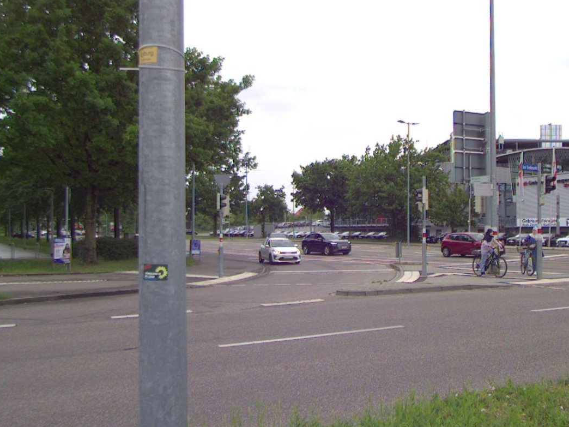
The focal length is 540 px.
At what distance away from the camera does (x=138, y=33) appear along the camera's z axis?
208cm

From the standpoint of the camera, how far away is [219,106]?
26113mm

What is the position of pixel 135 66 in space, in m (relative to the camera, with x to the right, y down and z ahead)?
(-0.56, -0.53, 2.05)

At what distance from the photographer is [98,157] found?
25.8 metres

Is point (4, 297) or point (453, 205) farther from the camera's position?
point (453, 205)

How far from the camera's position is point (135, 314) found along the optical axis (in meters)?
9.59

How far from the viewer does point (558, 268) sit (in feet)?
62.6

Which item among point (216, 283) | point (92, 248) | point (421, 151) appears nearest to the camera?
point (216, 283)

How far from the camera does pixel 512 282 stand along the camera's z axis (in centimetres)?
1400

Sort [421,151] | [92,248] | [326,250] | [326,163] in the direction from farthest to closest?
[326,163], [421,151], [326,250], [92,248]

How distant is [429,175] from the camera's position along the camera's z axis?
63448 mm

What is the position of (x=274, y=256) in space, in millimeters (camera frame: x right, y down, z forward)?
(-508, 2320, 30532)

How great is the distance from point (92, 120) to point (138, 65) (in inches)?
932

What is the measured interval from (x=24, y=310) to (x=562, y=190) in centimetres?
6759

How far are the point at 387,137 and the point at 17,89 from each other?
4955cm

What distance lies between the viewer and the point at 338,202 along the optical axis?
74998mm

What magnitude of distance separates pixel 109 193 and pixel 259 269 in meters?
9.14

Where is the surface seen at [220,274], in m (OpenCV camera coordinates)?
(-2.34, 2.16, 19.94)

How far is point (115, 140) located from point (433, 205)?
129 ft

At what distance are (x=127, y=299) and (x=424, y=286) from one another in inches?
276

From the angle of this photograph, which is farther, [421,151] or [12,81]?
[421,151]

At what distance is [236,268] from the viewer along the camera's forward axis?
22.9 meters

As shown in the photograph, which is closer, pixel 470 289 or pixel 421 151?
pixel 470 289
